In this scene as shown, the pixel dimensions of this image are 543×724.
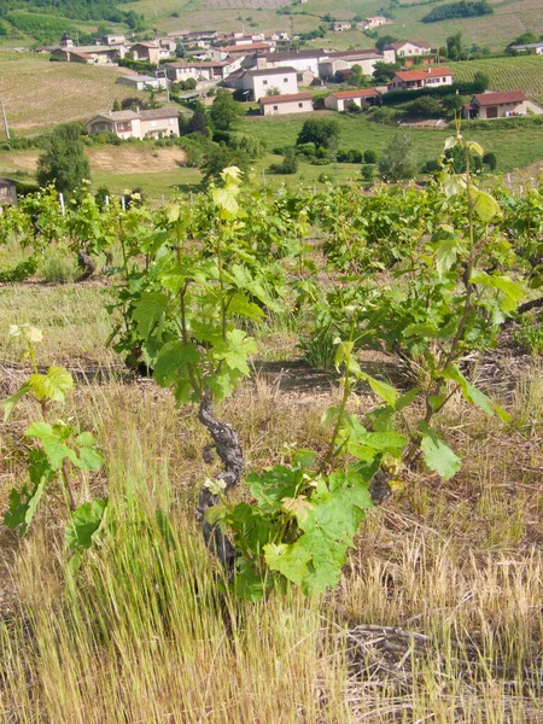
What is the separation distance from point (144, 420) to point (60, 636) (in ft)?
5.31

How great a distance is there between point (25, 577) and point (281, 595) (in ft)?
2.80

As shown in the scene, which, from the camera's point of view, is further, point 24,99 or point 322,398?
point 24,99

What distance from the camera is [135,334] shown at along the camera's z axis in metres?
4.41

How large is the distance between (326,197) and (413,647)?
8.17 metres

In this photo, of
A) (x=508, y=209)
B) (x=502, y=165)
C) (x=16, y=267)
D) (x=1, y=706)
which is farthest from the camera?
(x=502, y=165)

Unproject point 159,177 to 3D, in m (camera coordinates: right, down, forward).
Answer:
(-7.30, -12.04, 52.75)

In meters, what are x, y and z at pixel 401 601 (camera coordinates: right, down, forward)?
(0.41, 0.75, 2.52)

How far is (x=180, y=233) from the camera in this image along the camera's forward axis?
254cm

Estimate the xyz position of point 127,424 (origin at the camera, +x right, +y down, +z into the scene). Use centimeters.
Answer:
(-63, 27, 354)

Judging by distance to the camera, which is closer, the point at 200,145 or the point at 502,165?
the point at 502,165

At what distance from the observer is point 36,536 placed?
2.91 m

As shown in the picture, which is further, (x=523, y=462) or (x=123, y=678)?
(x=523, y=462)

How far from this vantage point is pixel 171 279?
7.99ft

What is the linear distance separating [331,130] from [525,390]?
60227mm

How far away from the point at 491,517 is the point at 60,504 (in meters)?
1.67

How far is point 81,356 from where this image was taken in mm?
5207

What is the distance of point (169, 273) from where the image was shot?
2.54 m

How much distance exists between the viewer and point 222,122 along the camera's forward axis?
71375mm

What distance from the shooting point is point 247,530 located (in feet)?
7.85

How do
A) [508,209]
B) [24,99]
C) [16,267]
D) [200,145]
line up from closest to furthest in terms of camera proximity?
[508,209], [16,267], [200,145], [24,99]

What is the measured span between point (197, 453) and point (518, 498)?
53.8 inches

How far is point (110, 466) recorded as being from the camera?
3.16 metres
